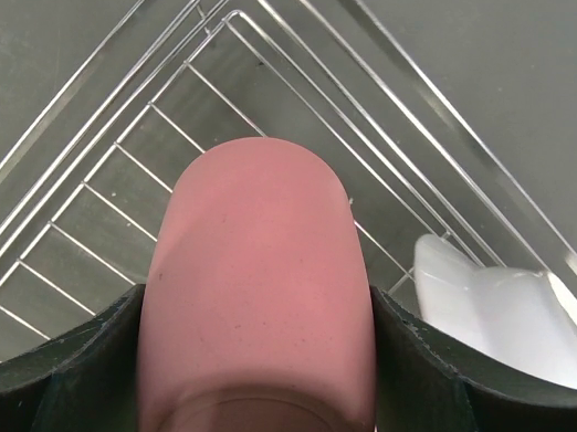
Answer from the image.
Q: delta depth the spot at (293, 116) vs the spot at (195, 284)? Write numbers in words.
A: Eighteen centimetres.
Q: Range to the spot at (196, 111)? Write numbers in words.
A: Twenty-seven centimetres.
Q: Find the distance between the spot at (180, 309) and the camera. Write numbers in words.
A: Ten centimetres.
Q: Give me the range from the camera to the spot at (552, 1). Write numbers in words.
A: Thirty centimetres.
Q: Could you estimate how far the spot at (271, 164) is from the camera? Write numbers in words.
A: Thirteen centimetres.
Q: Find the depth of the spot at (81, 122). Write numbers in words.
A: Twenty-six centimetres.
